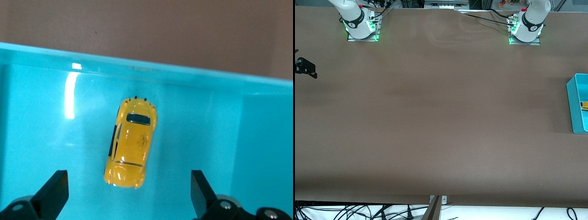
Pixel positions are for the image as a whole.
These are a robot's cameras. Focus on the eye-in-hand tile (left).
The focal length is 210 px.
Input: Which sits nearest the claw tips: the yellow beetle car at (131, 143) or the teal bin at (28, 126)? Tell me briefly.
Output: Closest is the yellow beetle car.
